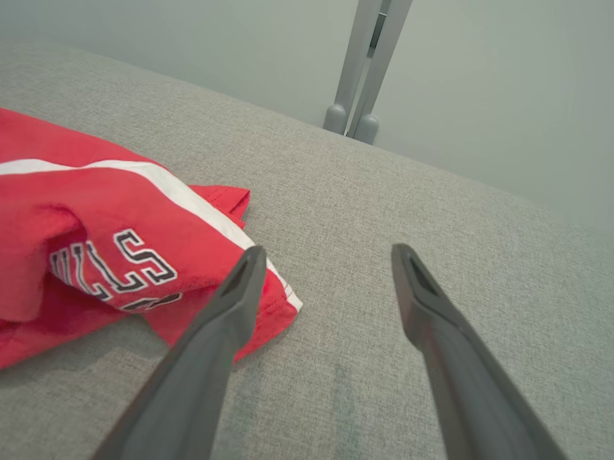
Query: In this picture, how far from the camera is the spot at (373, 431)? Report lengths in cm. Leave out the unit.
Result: 16.6
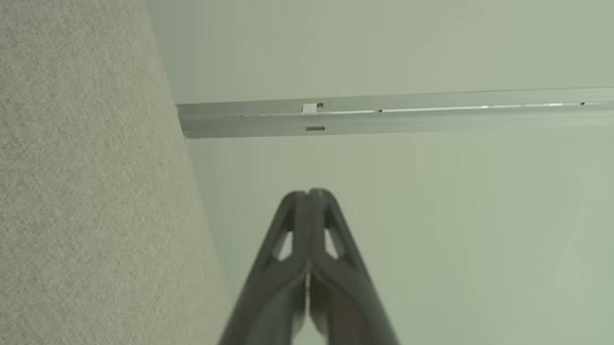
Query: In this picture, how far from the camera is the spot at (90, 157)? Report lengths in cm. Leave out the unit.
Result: 24.3
